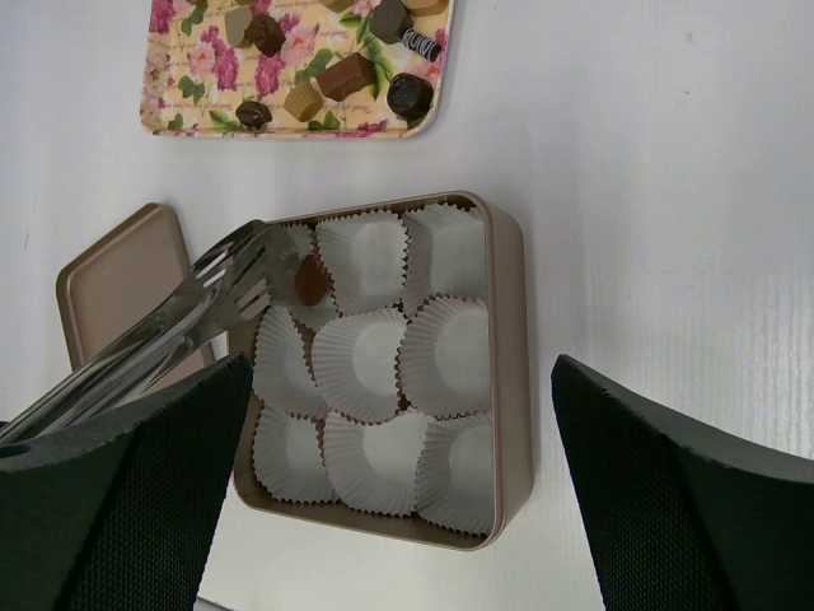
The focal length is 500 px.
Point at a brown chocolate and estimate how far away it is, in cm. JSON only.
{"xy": [309, 278], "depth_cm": 34.3}
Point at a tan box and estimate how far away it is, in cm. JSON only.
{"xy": [510, 318], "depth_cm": 26.0}
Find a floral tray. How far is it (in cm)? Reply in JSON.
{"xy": [190, 77], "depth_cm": 42.2}
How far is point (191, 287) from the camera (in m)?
0.28
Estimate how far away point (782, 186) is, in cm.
23.0
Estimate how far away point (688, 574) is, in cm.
7.8
